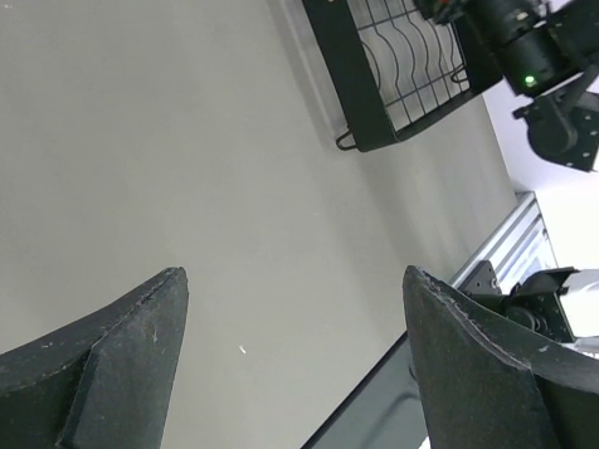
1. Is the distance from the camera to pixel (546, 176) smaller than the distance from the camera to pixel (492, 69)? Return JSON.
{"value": false}
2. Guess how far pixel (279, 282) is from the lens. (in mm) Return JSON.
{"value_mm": 459}
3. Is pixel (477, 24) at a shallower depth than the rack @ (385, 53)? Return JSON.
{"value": true}
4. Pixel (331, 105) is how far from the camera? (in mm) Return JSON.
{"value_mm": 526}
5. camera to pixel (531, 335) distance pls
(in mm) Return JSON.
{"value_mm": 93}
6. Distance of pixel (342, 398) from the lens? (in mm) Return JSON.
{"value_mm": 502}
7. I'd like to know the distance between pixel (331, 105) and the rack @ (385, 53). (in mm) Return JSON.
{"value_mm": 123}
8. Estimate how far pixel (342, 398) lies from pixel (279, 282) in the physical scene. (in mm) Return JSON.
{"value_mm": 144}
